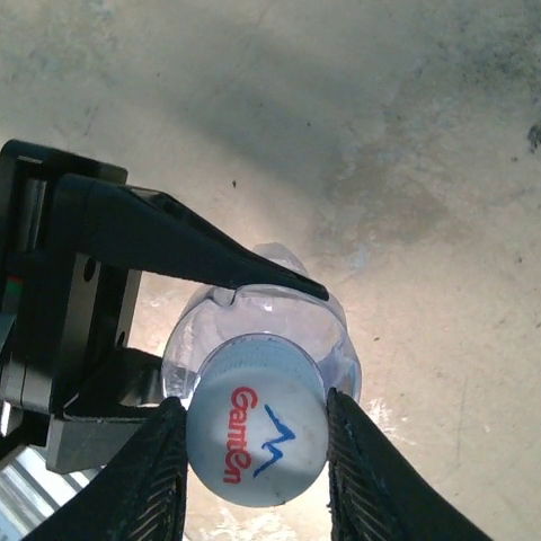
Operator: Can you tell me the distance from the gripper's fingers to the marked cap at [258, 434]? Answer in inches.
Robot: 0.2 in
